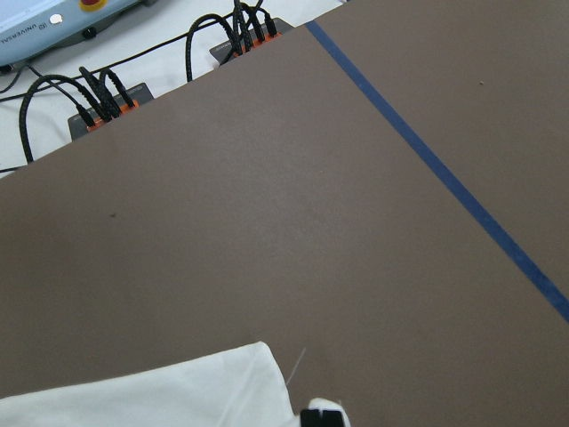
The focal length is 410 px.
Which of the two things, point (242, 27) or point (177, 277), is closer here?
point (177, 277)

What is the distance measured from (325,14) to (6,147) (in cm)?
37.5

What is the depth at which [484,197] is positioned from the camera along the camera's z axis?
0.920 feet

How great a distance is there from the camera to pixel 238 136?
1.044 ft

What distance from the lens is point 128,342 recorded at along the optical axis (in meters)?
0.26

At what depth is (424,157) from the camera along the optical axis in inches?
11.72

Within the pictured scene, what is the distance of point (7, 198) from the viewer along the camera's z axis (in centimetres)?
31.0

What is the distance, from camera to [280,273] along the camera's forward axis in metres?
0.27

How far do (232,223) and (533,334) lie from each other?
19.9 cm

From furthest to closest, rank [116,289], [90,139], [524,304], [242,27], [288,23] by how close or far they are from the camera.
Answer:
[288,23]
[242,27]
[90,139]
[116,289]
[524,304]

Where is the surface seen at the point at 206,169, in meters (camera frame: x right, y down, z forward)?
(-0.059, -0.032, 0.307)

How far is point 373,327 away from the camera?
0.25 metres

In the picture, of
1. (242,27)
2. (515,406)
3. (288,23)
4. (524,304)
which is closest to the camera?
(515,406)

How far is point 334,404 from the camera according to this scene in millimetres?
234

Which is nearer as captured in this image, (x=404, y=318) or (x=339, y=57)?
(x=404, y=318)

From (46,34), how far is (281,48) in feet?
1.05

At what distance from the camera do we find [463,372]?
0.24 meters

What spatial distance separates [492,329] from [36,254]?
30.4 cm

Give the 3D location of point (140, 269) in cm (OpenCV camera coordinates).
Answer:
(-9.8, 3.8, 27.8)

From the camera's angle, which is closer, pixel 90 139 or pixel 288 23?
pixel 90 139

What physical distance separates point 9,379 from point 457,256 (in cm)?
29.2

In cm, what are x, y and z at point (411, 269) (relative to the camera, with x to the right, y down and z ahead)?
(8.0, 3.6, 26.4)

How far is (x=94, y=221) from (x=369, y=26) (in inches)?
10.86
